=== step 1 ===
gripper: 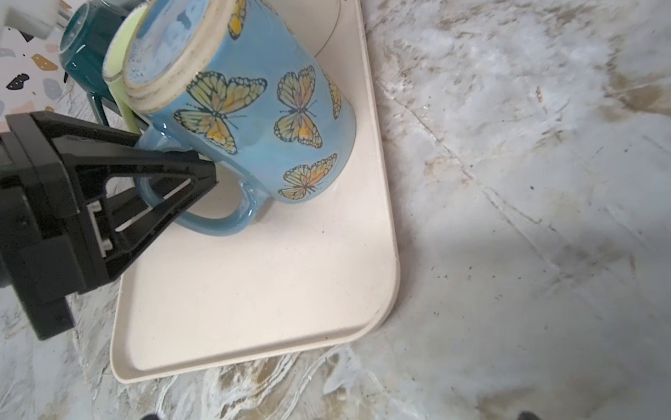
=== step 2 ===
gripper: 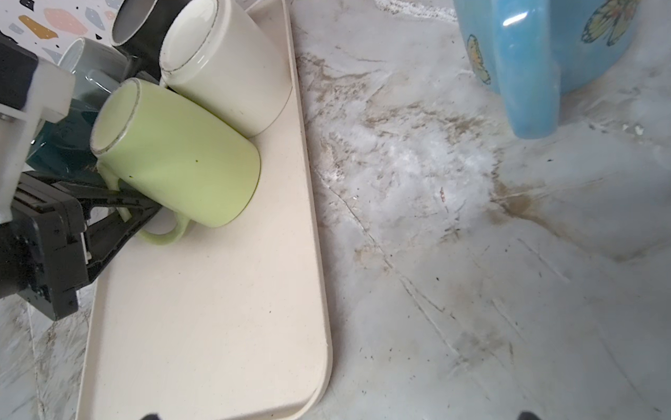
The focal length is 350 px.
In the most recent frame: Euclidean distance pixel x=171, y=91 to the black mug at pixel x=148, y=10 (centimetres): 8.2
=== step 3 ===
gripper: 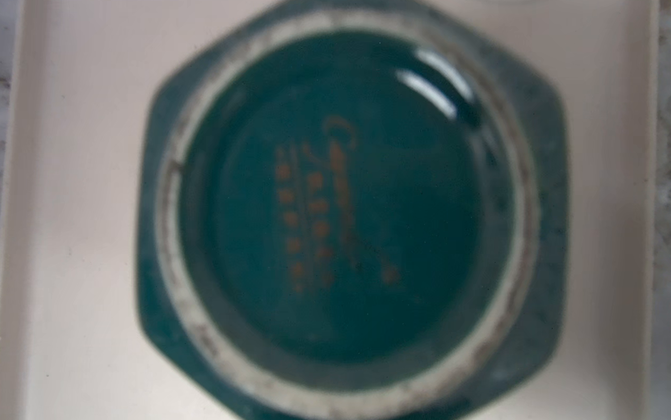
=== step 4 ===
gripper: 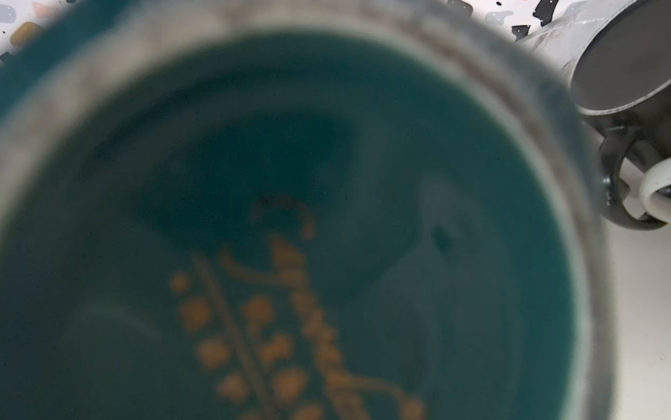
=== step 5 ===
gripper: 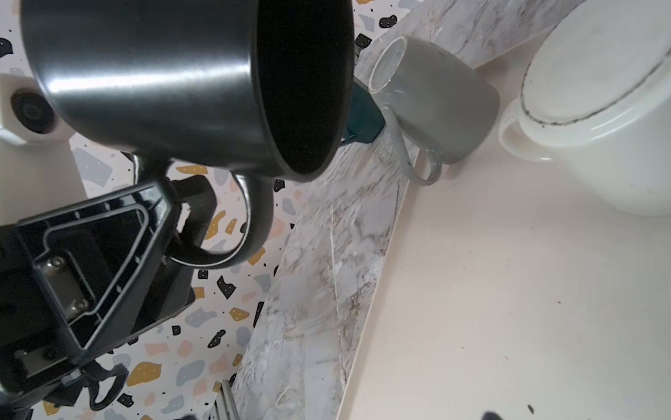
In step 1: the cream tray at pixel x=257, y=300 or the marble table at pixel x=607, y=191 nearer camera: marble table
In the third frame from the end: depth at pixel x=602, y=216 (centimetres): 14.6
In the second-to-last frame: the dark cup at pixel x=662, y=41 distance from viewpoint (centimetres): 19.2
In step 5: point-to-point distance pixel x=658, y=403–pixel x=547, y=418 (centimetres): 5.3
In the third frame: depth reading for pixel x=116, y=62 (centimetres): 17.3
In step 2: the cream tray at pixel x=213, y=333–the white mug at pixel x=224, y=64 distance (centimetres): 19.3
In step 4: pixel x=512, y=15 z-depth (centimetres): 50.8
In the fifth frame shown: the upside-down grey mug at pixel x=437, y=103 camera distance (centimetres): 30.6
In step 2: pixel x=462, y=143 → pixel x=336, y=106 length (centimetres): 11.4
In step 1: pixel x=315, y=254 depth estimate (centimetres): 23.0
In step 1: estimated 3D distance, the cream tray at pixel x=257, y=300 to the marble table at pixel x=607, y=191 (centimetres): 20.7
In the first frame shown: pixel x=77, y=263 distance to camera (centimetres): 15.1
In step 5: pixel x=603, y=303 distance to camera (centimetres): 19.0
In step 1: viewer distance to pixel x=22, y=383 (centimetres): 40.3
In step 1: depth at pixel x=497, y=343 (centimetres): 15.9
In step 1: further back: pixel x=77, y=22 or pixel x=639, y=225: pixel x=77, y=22
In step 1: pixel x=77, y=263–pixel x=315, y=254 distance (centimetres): 12.6
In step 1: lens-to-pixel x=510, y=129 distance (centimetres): 18.9
